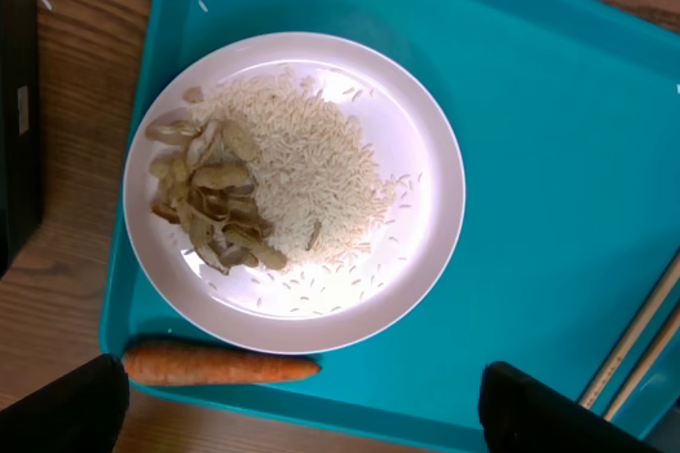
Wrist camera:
fingertip proximity the tray at (575, 91) or the white plate at (310, 311)	the white plate
